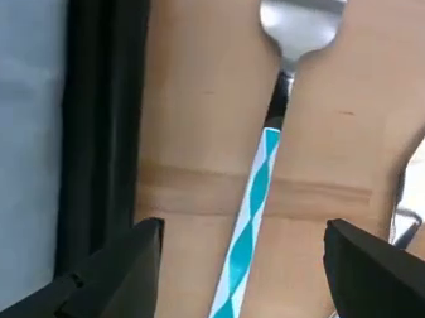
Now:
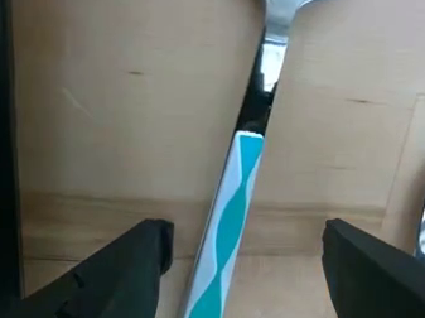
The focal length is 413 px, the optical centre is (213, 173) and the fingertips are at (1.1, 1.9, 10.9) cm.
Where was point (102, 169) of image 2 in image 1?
[184, 149]
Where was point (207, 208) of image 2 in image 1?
[246, 180]
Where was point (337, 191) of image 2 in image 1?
[336, 174]
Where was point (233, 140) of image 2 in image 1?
[262, 134]
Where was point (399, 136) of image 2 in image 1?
[377, 137]
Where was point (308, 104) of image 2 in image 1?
[312, 113]
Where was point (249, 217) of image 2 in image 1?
[271, 188]
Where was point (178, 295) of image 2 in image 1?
[225, 241]
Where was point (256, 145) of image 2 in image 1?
[275, 137]
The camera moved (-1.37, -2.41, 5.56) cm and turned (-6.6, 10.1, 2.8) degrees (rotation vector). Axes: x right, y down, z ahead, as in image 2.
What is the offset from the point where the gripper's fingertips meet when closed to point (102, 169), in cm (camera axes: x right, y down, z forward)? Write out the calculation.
Match in image 1: (184, 149)
Lens distortion: small
Without the rotation = (184, 149) rotated by (6.6, -10.1, -2.8) degrees = (106, 103)
Disparity in y = 103 - 169 = -66 px
Pixels from centre = 103 - 173 = -70 px
Depth = (focal length * move down - pixels from centre * move ahead) / disparity = (413 * (-2.41) - (-70) * 5.56) / (-66) = (-995.33 - (-389.2)) / (-66) = -606.13 / (-66) = 9.2 cm
Right of the camera = (x - centre x) * depth / focal length = (102 - 213) * 9.2 / 413 = -2.5 cm
Down from the camera = (y - centre y) * depth / focal length = (169 - 173) * 9.2 / 413 = -0.1 cm
From the fingertips = (right, down, depth) - fingertips = (-2.5, -0.1, 9.2) - (1.1, 1.9, 10.9) = (-3.6, -2.0, -1.7) cm
If I closed now, would that point be between the fingertips? no
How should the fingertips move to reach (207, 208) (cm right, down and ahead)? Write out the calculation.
Match in image 1: (246, 180)
Lens distortion: small
Without the rotation = (246, 180) rotated by (6.6, -10.1, -2.8) degrees = (172, 132)
Disparity in y = 132 - 208 = -76 px
Pixels from centre = 132 - 173 = -41 px
Depth = (focal length * move down - pixels from centre * move ahead) / disparity = (413 * (-2.41) - (-41) * 5.56) / (-76) = (-995.33 - (-227.96)) / (-76) = -767.37 / (-76) = 10.1 cm
Right of the camera = (x - centre x) * depth / focal length = (207 - 213) * 10.1 / 413 = -0.1 cm
Down from the camera = (y - centre y) * depth / focal length = (208 - 173) * 10.1 / 413 = 0.9 cm
From the fingertips = (right, down, depth) - fingertips = (-0.1, 0.9, 10.1) - (1.1, 1.9, 10.9) = (-1.2, -1.0, -0.8) cm
If I closed now, would that point be between the fingertips? maybe
